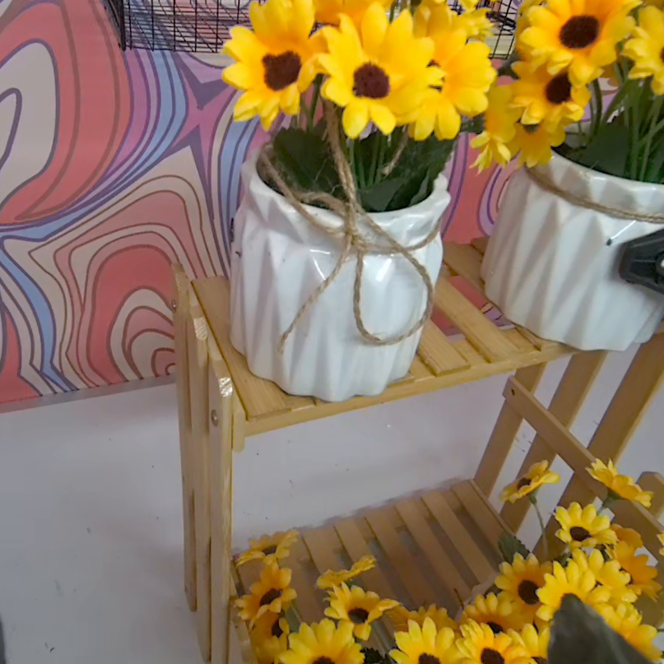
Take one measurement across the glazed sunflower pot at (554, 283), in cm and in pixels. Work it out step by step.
Real size ≈ 7.8 cm
Edge pixels: (569, 344), (620, 177)
Size in pixels = √((620 − 569)² + (344 − 177)²) = 175 px
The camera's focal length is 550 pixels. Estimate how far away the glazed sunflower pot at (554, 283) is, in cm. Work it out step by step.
Depth = focal length × real size / size in pixels = 550 × 7.8 / 175 = 24.5 cm
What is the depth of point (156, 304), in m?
0.641
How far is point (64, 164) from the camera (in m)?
0.530
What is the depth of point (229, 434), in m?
0.227
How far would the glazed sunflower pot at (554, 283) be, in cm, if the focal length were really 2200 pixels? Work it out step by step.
Depth = focal length × real size / size in pixels = 2200 × 7.8 / 175 = 98.1 cm
